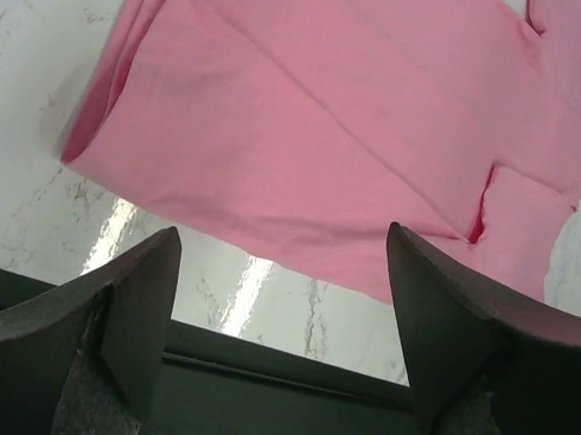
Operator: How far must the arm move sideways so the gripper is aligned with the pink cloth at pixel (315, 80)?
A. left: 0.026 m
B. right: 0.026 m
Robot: B. right: 0.026 m
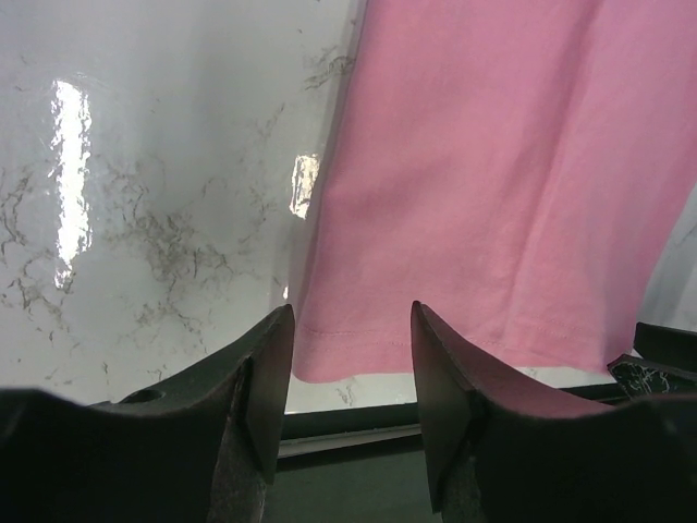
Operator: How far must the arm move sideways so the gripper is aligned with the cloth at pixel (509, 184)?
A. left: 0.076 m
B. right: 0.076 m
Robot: B. right: 0.076 m
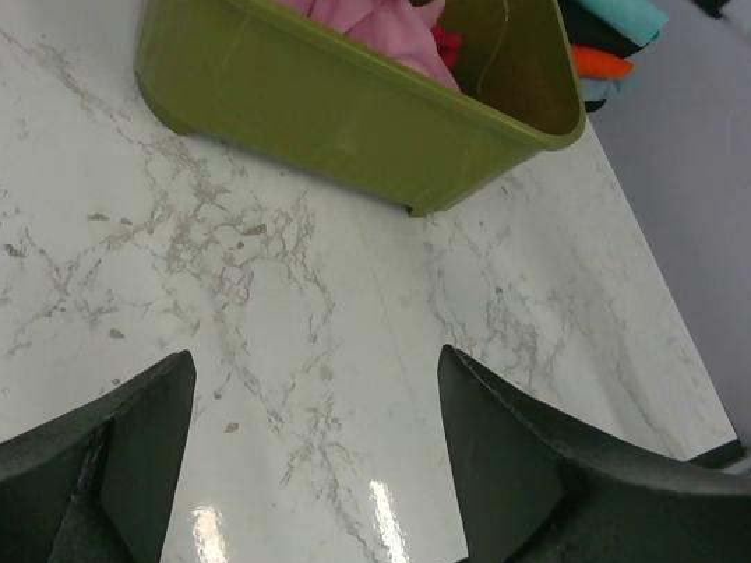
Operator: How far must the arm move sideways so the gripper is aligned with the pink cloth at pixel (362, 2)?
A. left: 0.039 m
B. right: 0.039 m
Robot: B. right: 0.039 m
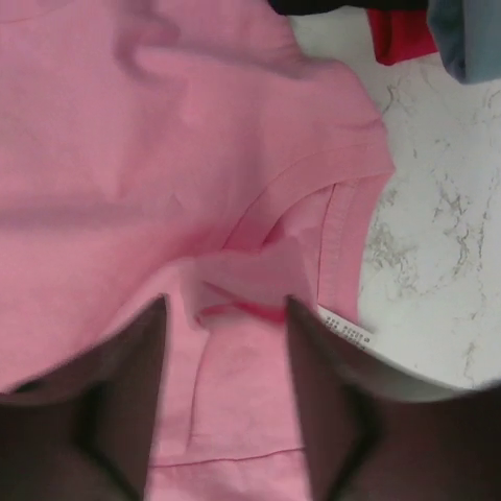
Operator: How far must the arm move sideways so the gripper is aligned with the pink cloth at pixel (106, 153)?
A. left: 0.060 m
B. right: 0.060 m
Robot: A. left: 0.060 m
